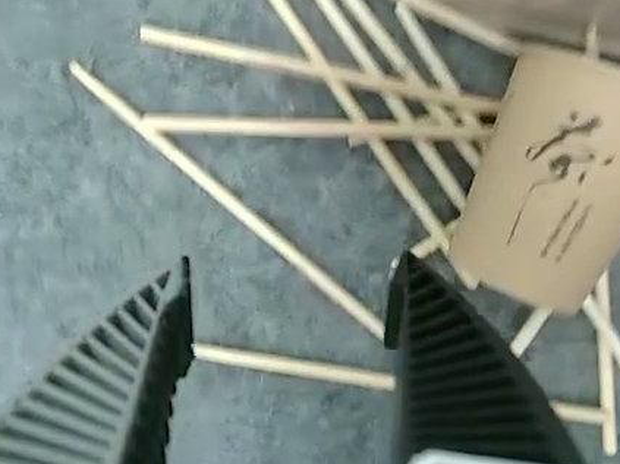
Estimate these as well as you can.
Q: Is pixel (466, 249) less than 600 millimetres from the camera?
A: yes
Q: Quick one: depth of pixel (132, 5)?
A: 28.1 centimetres
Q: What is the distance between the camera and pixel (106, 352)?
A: 10.4 centimetres
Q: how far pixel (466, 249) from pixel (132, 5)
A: 17.4 centimetres
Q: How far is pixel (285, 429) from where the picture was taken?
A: 28.4 centimetres
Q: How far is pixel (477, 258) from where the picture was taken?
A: 24.6 centimetres
